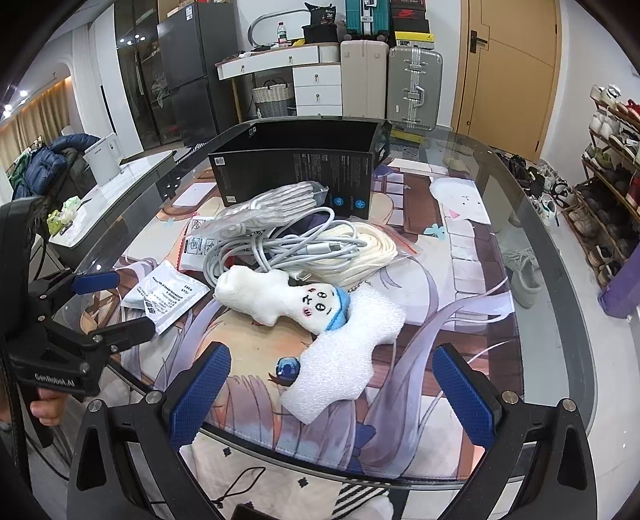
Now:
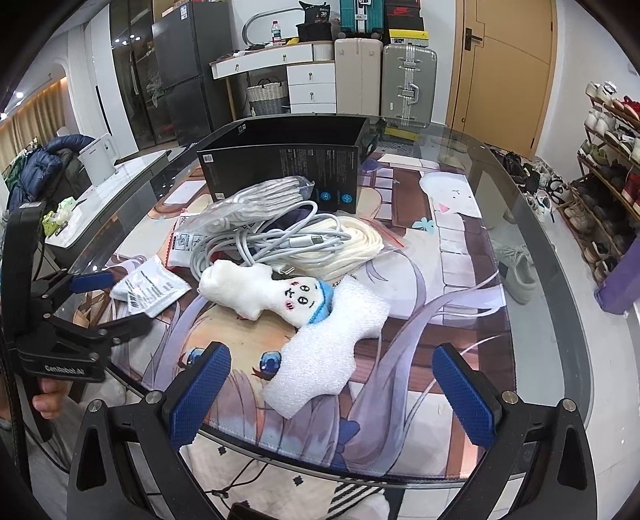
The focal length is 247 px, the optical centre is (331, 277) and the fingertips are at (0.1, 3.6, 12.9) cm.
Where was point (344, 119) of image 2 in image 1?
[355, 124]
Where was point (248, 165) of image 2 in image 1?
[259, 169]
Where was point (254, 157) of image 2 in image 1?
[266, 161]
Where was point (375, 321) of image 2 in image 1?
[392, 328]
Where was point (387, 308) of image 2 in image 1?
[403, 315]
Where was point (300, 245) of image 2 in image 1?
[317, 251]
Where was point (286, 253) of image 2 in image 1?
[303, 259]
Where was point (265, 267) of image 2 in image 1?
[281, 273]
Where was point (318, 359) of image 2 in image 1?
[337, 365]
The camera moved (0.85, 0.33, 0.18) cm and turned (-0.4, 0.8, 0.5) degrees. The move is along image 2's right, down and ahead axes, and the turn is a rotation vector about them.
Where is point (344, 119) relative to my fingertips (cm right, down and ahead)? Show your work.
Same point in image 1: (355, 124)
Lens distortion: too large to triangulate
Depth ≈ 26.1 cm
Right of the camera ≈ 1.5 cm
Down from the camera ≈ -19.6 cm
From the fingertips = (right, down, depth) - fingertips = (1.5, -19.6, 26.1) - (0.1, 3.6, 12.9) = (1.4, -23.2, 13.2) cm
Between the fingers? no
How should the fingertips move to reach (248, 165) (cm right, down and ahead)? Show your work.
Same point in image 1: (259, 169)
Lens distortion: too large to triangulate
Depth ≈ 21.7 cm
Right of the camera ≈ -8.3 cm
Down from the camera ≈ -11.1 cm
From the fingertips = (right, down, depth) - fingertips = (-8.3, -11.1, 21.7) - (0.1, 3.6, 12.9) = (-8.4, -14.7, 8.8) cm
Between the fingers? no
